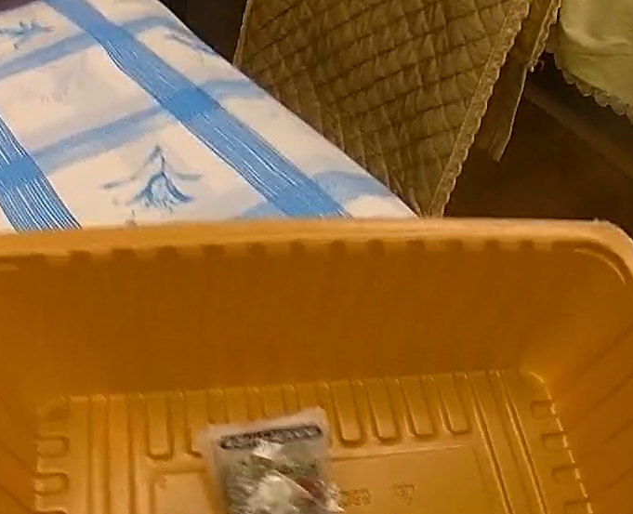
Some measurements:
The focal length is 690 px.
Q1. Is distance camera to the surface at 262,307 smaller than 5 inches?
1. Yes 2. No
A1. 2. No

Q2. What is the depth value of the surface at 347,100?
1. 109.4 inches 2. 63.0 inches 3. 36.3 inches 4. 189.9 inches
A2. 3. 36.3 inches

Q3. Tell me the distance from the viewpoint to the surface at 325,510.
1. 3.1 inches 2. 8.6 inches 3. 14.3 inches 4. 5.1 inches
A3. 2. 8.6 inches

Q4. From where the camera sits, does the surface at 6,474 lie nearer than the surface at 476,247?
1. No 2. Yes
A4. 2. Yes

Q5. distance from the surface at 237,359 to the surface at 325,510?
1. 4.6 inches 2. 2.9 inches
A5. 2. 2.9 inches

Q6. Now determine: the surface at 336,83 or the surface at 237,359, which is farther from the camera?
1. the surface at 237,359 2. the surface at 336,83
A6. 2. the surface at 336,83

